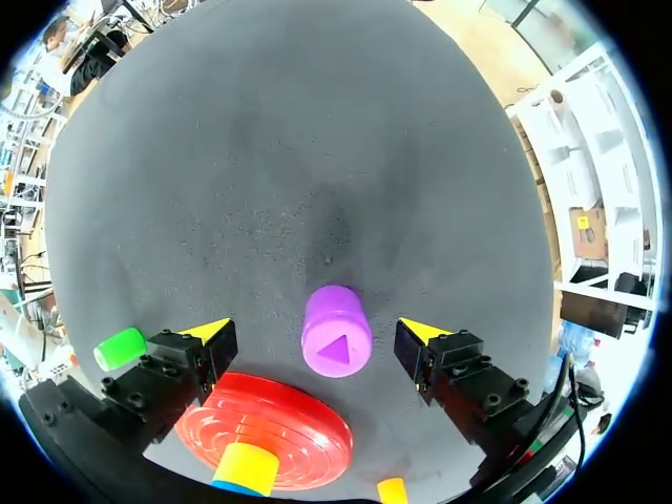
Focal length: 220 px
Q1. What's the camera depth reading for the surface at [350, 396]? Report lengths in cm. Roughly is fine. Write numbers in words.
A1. thirteen centimetres

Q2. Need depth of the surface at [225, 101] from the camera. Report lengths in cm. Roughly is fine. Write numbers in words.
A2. thirteen centimetres

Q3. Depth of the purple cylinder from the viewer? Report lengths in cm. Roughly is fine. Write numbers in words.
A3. eight centimetres

